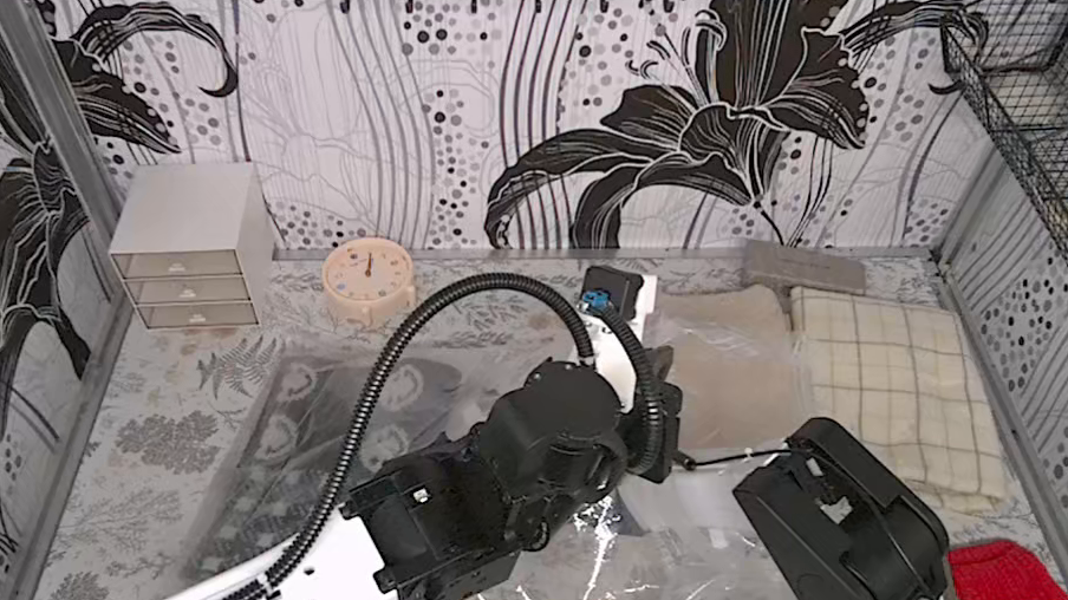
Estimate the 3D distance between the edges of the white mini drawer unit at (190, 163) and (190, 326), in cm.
21.8
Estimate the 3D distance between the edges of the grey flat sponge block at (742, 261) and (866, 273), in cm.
17.2
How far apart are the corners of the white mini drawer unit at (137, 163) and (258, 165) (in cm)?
15.7
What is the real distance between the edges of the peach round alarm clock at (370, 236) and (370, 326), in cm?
14.2
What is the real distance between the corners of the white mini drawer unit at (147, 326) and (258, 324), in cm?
16.1
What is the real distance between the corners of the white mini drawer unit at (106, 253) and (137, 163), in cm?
14.1
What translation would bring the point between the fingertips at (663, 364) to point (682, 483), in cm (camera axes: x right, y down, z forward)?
1.8, 9.5, 1.8
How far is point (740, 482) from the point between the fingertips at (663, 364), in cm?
10.7
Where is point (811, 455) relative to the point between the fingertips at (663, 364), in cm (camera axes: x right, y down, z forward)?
9.8, 6.4, -4.2
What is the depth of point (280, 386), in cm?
105.1
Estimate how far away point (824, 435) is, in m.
0.603
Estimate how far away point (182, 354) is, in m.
1.124
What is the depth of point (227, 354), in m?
1.121
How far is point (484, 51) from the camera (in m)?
1.037
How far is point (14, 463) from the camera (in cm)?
99.9
